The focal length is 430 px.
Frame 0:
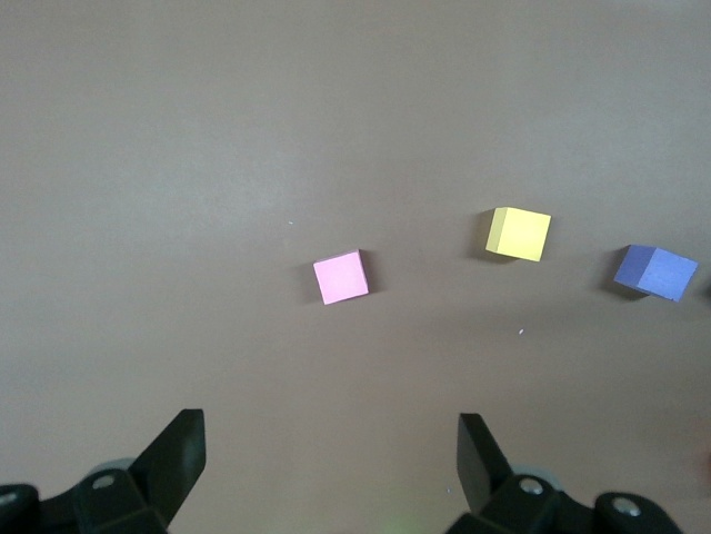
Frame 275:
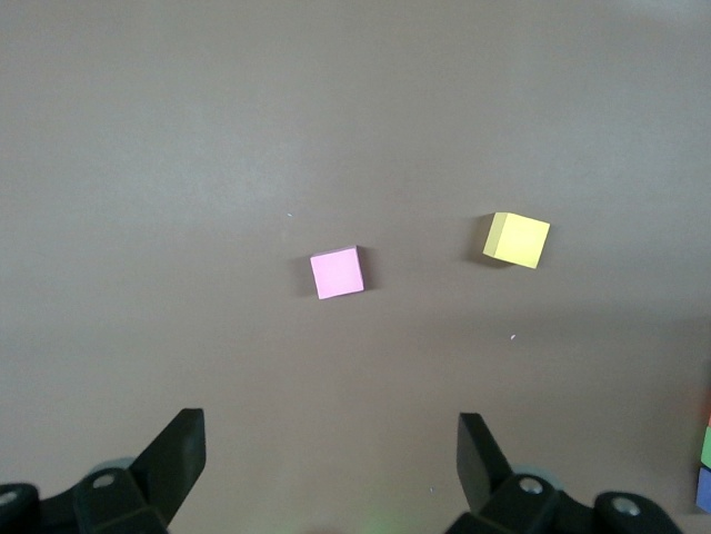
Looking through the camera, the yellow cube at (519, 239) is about 57.7 centimeters away.
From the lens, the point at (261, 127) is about 61.9 centimeters away.
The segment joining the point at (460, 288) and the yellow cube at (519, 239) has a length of 11.7 centimeters.
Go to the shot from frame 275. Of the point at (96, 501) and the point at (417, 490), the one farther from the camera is the point at (417, 490).
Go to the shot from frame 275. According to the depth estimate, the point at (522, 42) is 60.1 centimeters from the camera.
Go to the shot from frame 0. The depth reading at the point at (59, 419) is 68.2 centimeters.
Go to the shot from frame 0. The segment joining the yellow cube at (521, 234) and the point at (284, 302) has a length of 35.3 centimeters.
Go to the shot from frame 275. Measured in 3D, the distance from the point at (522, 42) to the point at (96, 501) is 69.2 centimeters.
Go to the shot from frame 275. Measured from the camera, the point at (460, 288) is 64.9 centimeters away.
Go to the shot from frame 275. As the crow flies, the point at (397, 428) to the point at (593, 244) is 41.2 centimeters.
